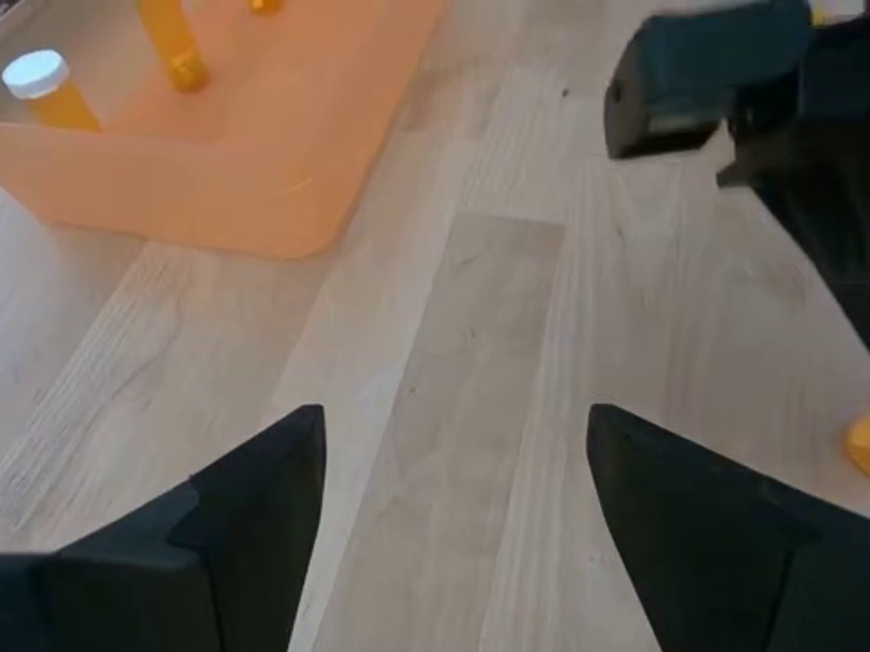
Q1. Would the tool's pointing direction hit within 3 cm of the orange bin at (223, 165)? Answer in JSON.
A1. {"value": false}

Q2. How far ahead, along the approach direction, is the white cap at (37, 71) from the gripper fingers, in cm? Answer in JSON.
A2. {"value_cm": 17.9}

Q3. left shift needed to align gripper with the white cap at (37, 71)? Answer in JSON.
A3. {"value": true}

Q4. Tell me whether the jaws would still fall short of the orange bin at (223, 165) once pushed 20 cm along their axis. Answer in JSON.
A4. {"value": false}

